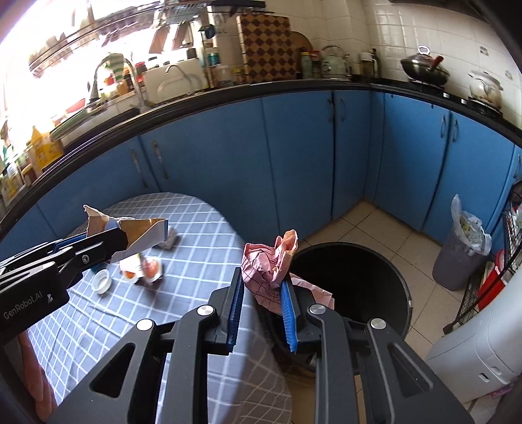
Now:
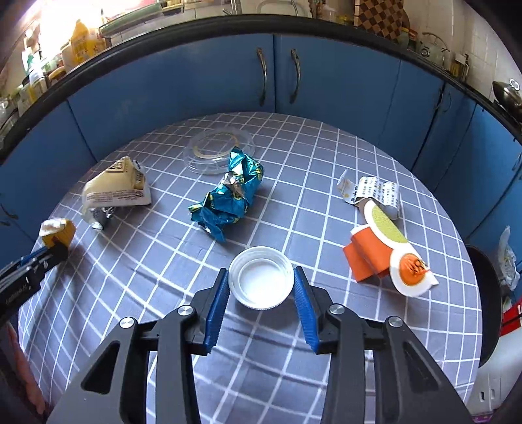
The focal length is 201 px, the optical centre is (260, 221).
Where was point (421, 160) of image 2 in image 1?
[339, 180]
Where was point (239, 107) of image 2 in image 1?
[132, 193]
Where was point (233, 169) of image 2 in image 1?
hidden
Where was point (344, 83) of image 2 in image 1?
[206, 147]
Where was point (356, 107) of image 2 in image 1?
[227, 161]
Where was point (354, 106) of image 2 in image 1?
[225, 161]
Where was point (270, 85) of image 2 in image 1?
[147, 172]
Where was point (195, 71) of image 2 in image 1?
[100, 176]
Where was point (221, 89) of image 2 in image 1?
[118, 185]
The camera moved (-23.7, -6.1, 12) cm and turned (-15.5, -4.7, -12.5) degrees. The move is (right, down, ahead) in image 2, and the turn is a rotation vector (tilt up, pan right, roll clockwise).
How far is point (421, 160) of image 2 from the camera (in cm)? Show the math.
In image 1: (339, 180)
Lens distortion: too large to triangulate
Depth ≈ 72.0 cm
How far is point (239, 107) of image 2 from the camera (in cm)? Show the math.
In image 1: (132, 193)
Lens distortion: too large to triangulate
Depth ≈ 32.9 cm
